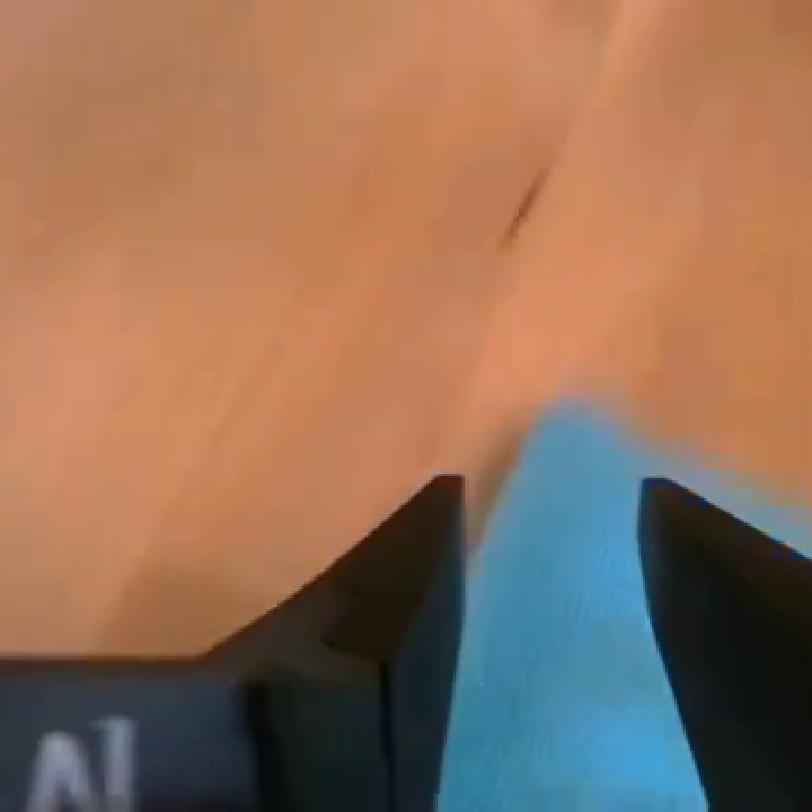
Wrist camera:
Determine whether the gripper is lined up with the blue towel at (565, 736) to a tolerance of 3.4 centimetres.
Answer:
No
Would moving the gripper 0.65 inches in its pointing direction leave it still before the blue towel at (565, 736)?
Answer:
Yes
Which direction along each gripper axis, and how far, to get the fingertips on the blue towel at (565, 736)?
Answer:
Right 0.8 centimetres, down 7.5 centimetres, forward 3.5 centimetres
